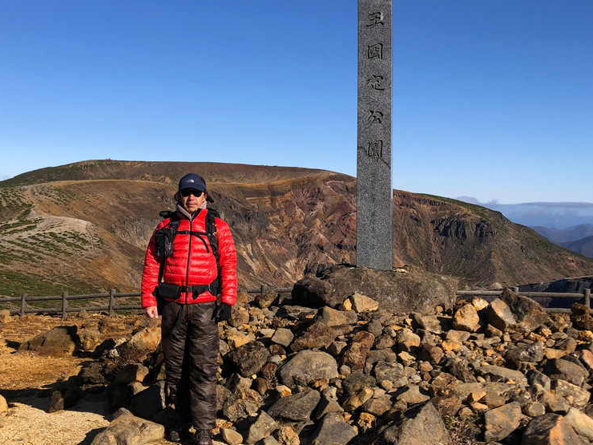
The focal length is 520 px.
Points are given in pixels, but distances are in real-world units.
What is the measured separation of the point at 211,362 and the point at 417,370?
2.33 m

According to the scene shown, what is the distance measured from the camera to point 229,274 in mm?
4995

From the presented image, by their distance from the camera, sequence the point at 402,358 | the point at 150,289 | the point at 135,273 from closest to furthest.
the point at 150,289 → the point at 402,358 → the point at 135,273

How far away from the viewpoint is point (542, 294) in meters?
11.5

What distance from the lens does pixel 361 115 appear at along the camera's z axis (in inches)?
330

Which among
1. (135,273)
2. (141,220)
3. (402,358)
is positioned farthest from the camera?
(141,220)

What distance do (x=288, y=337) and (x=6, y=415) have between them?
3.32m

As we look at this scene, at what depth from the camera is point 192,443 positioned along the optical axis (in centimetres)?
513

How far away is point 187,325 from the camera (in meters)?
5.07

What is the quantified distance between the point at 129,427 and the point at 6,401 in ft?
7.02

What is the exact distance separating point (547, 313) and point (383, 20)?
16.7ft

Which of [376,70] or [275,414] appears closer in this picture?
[275,414]

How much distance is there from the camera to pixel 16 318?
14.0 metres

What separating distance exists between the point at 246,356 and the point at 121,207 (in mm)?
58934

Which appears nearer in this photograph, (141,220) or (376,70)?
(376,70)

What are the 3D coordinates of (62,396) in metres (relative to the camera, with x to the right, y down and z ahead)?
(-2.81, 2.08, 6.29)

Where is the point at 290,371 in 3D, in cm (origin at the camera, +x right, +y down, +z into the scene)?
(-7, 168, 599)

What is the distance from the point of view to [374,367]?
5920 millimetres

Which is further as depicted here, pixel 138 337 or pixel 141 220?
pixel 141 220

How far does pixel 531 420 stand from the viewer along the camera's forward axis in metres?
4.93

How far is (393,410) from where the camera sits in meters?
5.31

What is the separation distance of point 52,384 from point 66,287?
1016 inches

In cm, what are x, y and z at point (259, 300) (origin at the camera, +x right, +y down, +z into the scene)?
(-62, 128, 868)
